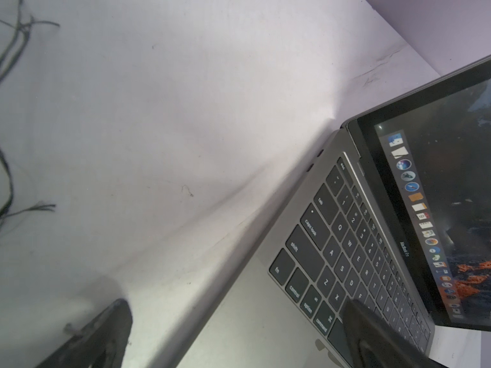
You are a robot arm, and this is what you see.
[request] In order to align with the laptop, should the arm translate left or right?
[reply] right
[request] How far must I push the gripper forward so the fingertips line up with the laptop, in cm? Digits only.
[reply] 11.1
